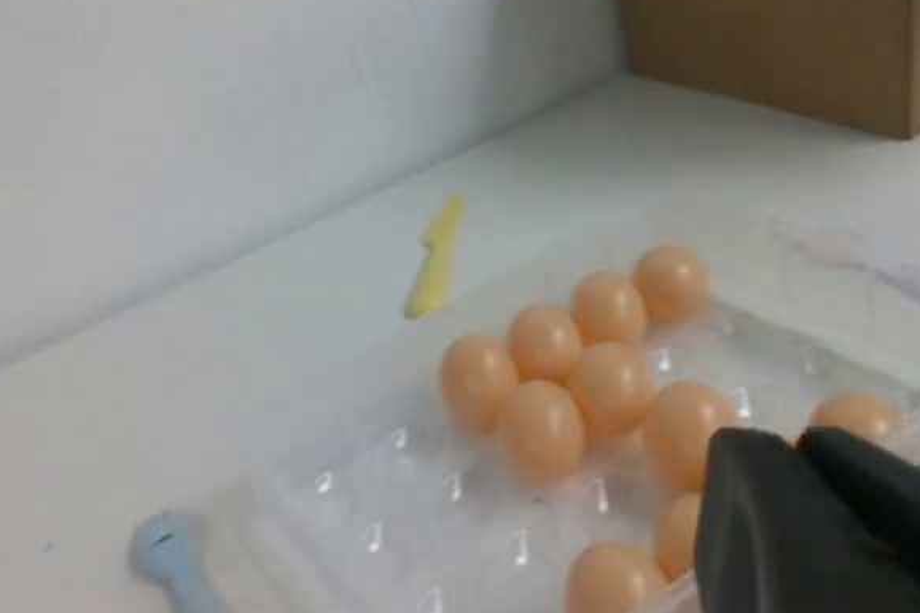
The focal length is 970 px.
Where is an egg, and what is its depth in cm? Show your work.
Location: (541, 437)
Edge pixels: (518, 388), (563, 478)
Apparent size = sqrt((563 - 518)^2 + (478 - 388)^2) = 101 px
Physical size: about 4.9 cm
Distance = focal length * physical size / apparent size = 970 * 4.9 / 101 = 47.1 cm
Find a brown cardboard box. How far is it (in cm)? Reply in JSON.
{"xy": [779, 5], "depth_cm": 75.9}
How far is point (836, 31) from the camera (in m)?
0.722
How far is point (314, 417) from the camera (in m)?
0.604
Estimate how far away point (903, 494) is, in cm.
9.4
